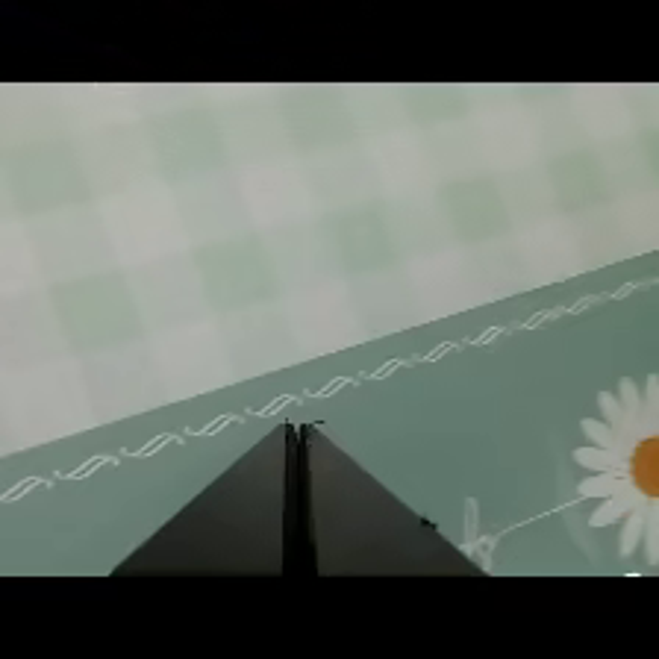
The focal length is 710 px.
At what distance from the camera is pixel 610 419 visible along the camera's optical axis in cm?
45.1

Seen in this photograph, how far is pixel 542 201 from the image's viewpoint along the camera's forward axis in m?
0.45

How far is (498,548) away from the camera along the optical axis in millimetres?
422

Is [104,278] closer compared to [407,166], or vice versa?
[104,278]

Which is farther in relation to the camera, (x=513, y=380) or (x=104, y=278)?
(x=513, y=380)

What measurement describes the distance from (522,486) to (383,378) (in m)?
0.11

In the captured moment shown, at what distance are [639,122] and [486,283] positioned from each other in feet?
0.54

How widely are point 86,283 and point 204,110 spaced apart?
11.7 cm

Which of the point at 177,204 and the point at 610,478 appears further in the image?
the point at 610,478

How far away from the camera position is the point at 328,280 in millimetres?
408

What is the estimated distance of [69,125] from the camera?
0.37 meters

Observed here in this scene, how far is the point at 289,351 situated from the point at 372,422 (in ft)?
0.21

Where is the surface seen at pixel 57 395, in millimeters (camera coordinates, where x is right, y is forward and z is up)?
(-129, 364, -28)

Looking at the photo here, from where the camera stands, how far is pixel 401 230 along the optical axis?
42.4 cm

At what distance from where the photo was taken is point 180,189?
389 millimetres

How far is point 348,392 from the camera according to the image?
1.330ft

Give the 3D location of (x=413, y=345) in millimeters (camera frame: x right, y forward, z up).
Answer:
(63, 419, -3)

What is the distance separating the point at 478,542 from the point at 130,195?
0.28 m

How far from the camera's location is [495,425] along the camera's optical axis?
0.43 meters

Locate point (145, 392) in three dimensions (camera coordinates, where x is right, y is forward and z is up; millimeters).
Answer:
(-86, 376, -28)

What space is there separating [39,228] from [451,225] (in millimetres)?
237
